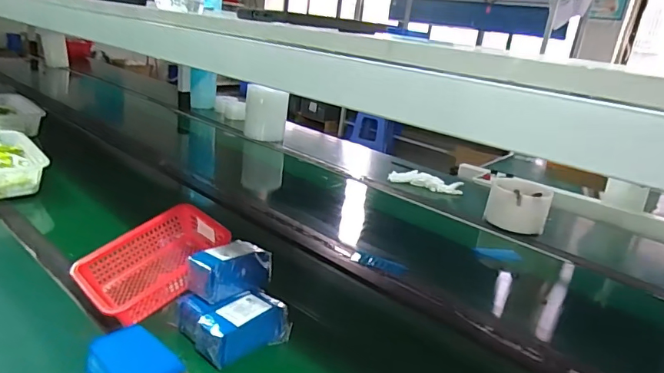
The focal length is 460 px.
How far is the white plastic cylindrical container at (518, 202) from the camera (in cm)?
127.8
